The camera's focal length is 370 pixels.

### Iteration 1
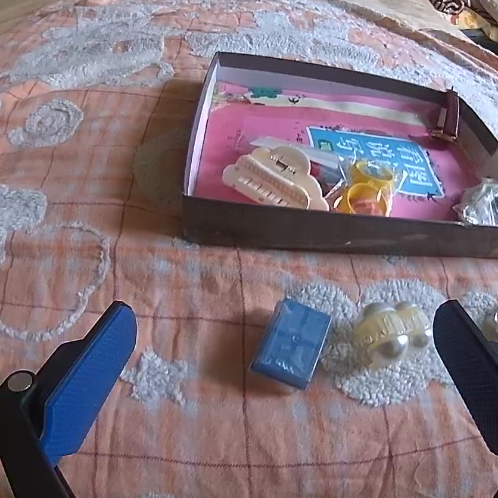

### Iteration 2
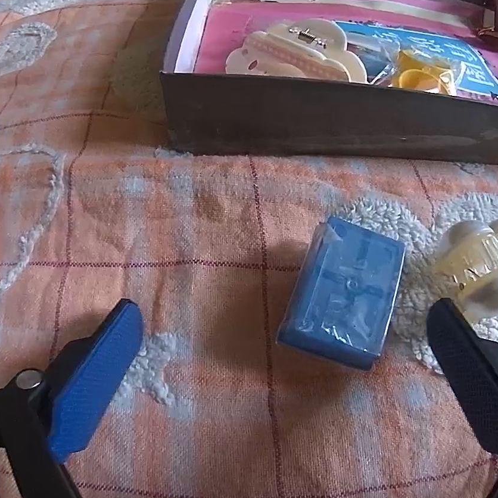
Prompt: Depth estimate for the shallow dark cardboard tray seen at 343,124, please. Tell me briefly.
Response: Maybe 5.9 inches.

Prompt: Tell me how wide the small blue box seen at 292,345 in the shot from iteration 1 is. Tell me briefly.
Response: About 1.2 inches across.

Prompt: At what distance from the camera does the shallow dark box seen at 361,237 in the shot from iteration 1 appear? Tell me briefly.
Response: I'd say 9.3 inches.

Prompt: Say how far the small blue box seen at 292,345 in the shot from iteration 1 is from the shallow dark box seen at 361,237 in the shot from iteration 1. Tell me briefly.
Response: It comes to 3.5 inches.

